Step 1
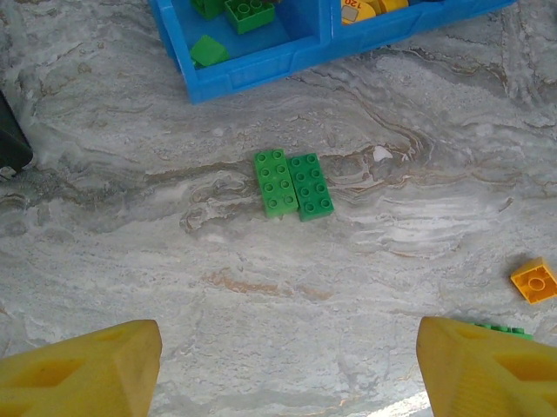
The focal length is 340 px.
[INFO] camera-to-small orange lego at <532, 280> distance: 338 mm.
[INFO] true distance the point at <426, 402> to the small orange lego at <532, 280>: 162 mm.
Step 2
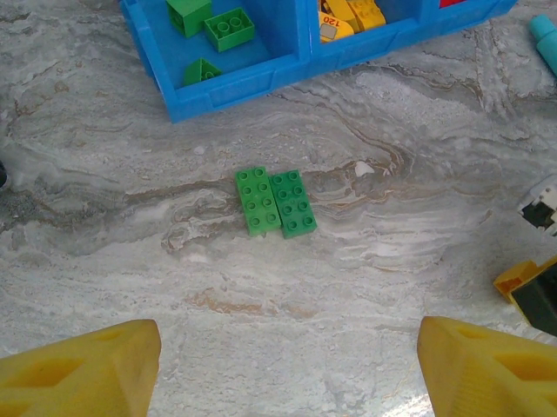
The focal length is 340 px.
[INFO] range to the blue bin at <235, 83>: 331 mm.
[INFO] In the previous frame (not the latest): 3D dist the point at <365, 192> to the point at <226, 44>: 233 mm.
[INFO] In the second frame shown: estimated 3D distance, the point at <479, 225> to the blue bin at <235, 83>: 303 mm.
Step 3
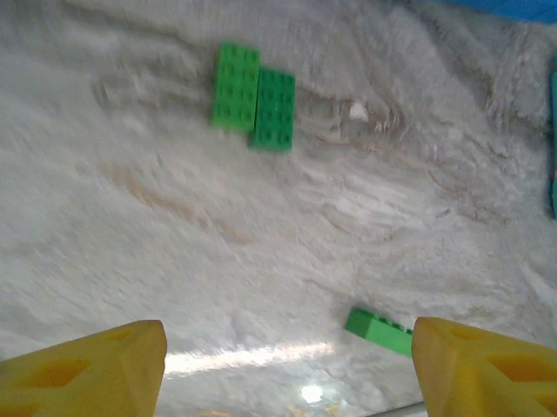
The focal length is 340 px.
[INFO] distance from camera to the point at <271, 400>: 285 mm.
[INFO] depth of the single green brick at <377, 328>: 294 mm.
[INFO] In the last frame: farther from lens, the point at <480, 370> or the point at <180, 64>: The point at <180, 64>.
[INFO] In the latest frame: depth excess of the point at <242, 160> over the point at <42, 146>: 56 mm.
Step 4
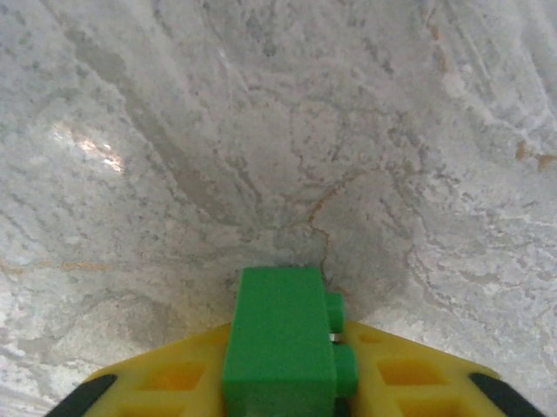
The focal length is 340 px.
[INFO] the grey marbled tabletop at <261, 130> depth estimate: 70 mm.
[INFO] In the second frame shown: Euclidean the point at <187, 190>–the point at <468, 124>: 344 mm.
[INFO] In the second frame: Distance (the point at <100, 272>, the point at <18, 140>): 166 mm.
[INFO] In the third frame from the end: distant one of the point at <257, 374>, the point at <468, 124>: The point at <468, 124>.
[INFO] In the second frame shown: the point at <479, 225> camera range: 377 mm.
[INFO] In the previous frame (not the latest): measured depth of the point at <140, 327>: 83 mm.
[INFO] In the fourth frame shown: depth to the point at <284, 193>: 77 mm.
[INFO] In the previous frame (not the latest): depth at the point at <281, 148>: 276 mm.
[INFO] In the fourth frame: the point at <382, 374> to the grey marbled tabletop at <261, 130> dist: 55 mm.
